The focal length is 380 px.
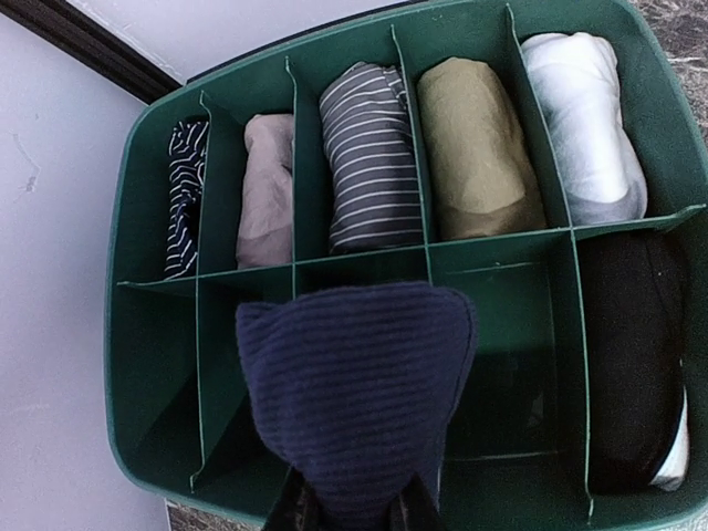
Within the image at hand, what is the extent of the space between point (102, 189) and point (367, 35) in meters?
0.28

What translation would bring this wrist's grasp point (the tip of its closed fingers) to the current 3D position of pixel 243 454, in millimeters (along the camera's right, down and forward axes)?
(-60, 53, 101)

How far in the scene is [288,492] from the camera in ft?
0.23

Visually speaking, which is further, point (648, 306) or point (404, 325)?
point (648, 306)

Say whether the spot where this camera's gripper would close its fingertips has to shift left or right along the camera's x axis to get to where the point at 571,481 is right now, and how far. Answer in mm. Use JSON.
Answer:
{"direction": "right", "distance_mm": 95}

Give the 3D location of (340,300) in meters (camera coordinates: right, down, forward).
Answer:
(-0.001, 0.007, 0.080)

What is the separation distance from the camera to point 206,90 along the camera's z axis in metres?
0.20

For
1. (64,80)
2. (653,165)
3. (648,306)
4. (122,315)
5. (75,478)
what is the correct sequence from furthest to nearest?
(64,80)
(75,478)
(122,315)
(653,165)
(648,306)

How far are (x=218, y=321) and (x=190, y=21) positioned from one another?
0.29 m

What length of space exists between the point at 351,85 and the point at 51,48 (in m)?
0.31

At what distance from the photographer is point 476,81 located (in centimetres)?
17.0

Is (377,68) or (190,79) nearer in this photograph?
(377,68)

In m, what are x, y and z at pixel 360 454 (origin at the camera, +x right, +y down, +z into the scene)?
(0.003, 0.038, 0.071)

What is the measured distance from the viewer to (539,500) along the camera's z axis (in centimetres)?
12.1

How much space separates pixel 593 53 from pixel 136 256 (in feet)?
0.91

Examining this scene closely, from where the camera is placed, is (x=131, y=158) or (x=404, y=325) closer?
(x=404, y=325)

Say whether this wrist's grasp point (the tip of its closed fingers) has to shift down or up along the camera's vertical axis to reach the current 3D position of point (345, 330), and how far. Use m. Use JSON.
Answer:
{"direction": "up", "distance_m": 0.041}

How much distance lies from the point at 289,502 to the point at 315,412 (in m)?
0.02

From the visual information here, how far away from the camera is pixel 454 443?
187 millimetres

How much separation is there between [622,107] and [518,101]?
61 mm

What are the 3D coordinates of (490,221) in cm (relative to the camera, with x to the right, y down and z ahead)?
(6.3, -1.9, 15.5)

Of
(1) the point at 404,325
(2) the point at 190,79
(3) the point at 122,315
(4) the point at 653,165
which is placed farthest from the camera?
(2) the point at 190,79

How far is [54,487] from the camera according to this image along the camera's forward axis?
207mm

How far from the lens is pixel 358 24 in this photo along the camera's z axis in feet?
0.54

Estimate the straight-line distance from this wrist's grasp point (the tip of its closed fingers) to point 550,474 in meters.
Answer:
0.12

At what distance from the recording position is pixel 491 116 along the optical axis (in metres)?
0.17

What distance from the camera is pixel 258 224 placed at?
209 mm
